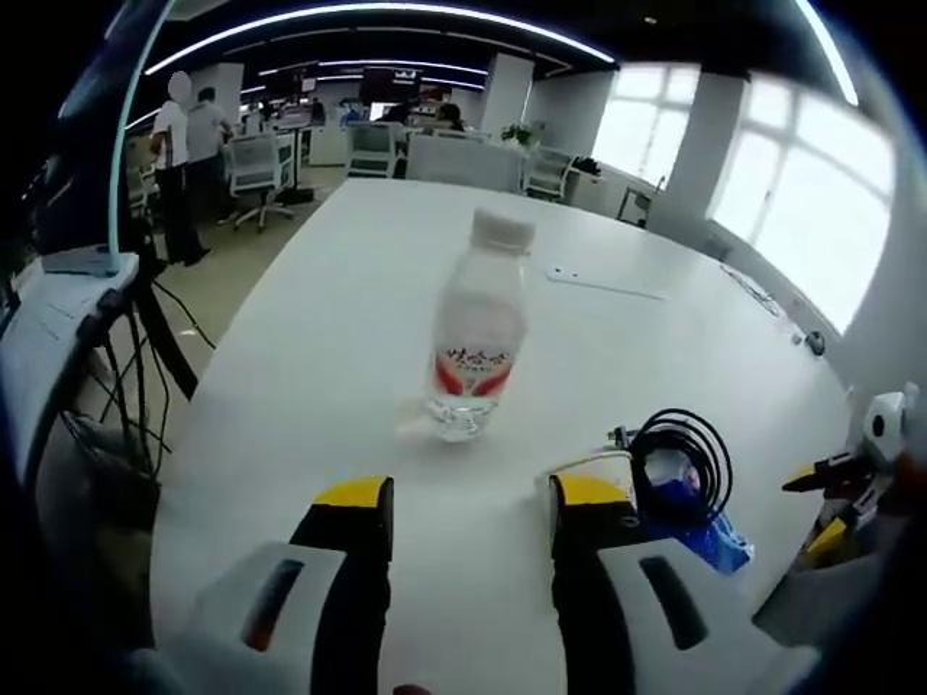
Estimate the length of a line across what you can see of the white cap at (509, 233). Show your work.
True size: about 2.9 cm
Endpoints: (473, 226), (533, 238)
Apparent size = sqrt((533 - 473)^2 + (238 - 226)^2) = 61 px
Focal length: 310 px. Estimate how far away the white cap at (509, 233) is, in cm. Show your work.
Distance from the camera = focal length * true size / apparent size = 310 * 2.9 / 61 = 14.7 cm
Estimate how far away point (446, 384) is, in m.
0.188
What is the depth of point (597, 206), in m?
3.012
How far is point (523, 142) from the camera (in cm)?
279.6
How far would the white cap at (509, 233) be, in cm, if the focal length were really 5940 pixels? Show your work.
Distance from the camera = focal length * true size / apparent size = 5940 * 2.9 / 61 = 282.4 cm
